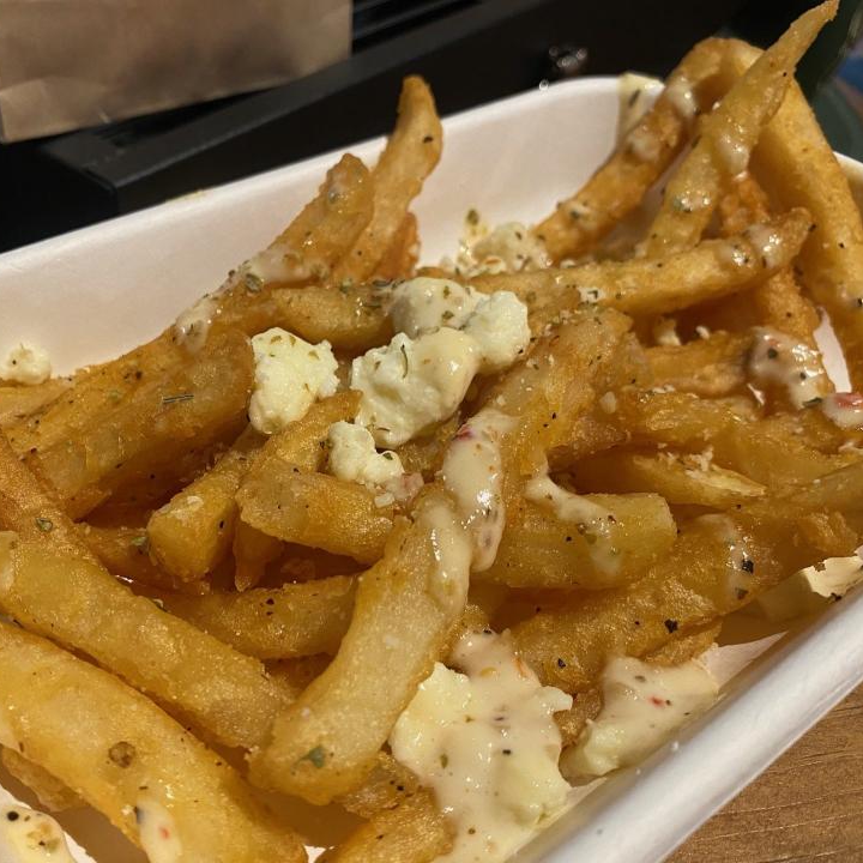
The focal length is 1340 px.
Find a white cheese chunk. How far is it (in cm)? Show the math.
Location: (638, 713)
Edge pixels: (562, 772), (701, 665)
Span in pixels = √((701 − 562)² + (772 − 665)²) = 175 px
Physical span ≈ 2.5 cm
Depth = focal length × physical span / span in pixels = 1340 × 2.5 / 175 = 19.1 cm
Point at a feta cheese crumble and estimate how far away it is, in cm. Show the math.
Location: (414, 382)
Edge pixels: (356, 421), (474, 341)
Span in pixels = √((474 − 356)² + (421 − 341)²) = 143 px
Physical span ≈ 2.2 cm
Depth = focal length × physical span / span in pixels = 1340 × 2.2 / 143 = 20.6 cm
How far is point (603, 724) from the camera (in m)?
0.19
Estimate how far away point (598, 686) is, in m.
0.19
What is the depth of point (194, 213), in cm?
25.1
